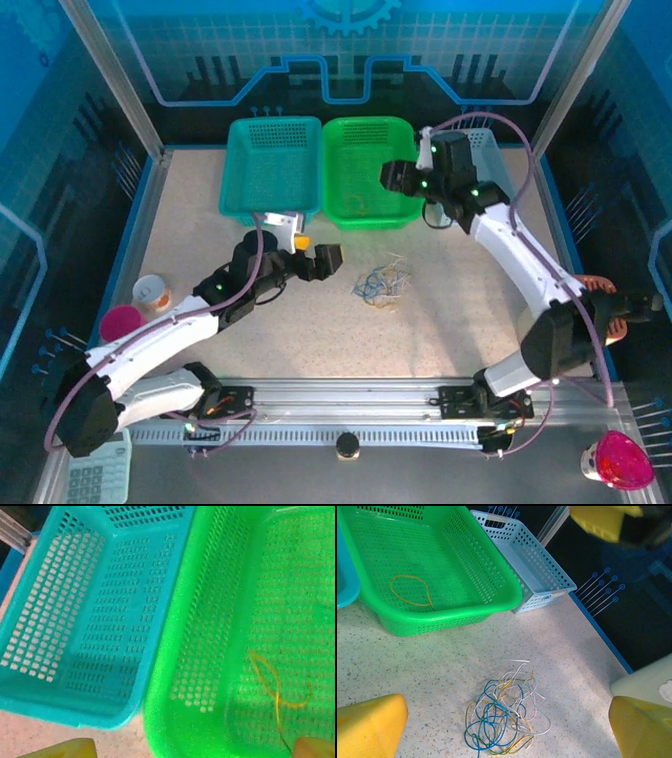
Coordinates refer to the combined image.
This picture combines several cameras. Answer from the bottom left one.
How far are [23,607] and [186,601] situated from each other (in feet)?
0.855

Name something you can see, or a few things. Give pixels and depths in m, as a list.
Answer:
- green basket [196, 701]: 0.361 m

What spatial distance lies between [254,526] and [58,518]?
11.51 inches

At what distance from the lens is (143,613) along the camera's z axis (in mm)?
508

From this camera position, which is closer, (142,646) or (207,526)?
(207,526)

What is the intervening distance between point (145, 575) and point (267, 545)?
0.610ft

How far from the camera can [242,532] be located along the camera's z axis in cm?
44.2

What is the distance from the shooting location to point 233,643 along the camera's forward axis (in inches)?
16.24

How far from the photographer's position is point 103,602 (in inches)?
22.08

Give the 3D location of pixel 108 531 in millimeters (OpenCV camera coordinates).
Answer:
(-98, -169, 607)

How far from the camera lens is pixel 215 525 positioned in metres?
0.403

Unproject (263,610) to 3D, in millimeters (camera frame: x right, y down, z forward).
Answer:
(111, -25, 411)

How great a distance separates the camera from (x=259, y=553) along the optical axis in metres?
0.445

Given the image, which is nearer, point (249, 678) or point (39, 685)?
point (249, 678)

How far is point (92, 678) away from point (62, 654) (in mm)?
72

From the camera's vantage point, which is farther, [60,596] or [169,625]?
[60,596]

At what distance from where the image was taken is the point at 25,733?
1.766ft

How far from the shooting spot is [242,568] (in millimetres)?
436
